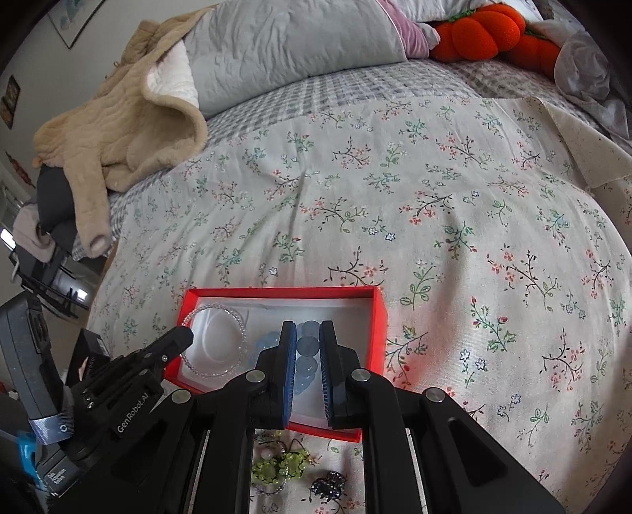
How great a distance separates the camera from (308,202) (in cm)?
29.5

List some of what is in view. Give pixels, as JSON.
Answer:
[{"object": "beige robe", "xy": [118, 131]}, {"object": "dark hair clip", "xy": [327, 488]}, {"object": "orange plush", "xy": [486, 28]}, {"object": "blue bead bracelet", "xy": [266, 339]}, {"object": "clear bead bracelet", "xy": [215, 306]}]

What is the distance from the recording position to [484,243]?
0.591ft

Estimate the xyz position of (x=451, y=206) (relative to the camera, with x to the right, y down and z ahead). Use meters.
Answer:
(0.143, -0.062, 0.211)

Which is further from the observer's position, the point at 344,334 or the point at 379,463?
the point at 344,334

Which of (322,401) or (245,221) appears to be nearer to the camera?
(322,401)

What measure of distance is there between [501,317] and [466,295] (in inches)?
1.47

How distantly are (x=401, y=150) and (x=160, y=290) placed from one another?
1.339ft

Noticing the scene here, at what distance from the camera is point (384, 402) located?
0.209 feet

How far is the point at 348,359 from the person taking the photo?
0.091 metres

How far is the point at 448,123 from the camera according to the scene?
0.261 meters

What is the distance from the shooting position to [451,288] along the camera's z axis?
177mm

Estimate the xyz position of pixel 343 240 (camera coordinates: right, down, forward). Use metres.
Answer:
(0.034, -0.028, 0.240)

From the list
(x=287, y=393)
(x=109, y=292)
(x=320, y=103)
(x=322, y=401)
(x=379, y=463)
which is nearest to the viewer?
(x=379, y=463)

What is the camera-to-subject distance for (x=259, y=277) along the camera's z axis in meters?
0.262

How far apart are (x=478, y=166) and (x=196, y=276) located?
1.338 feet

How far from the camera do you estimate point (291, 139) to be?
0.352 m

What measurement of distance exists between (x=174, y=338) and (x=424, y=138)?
377 millimetres
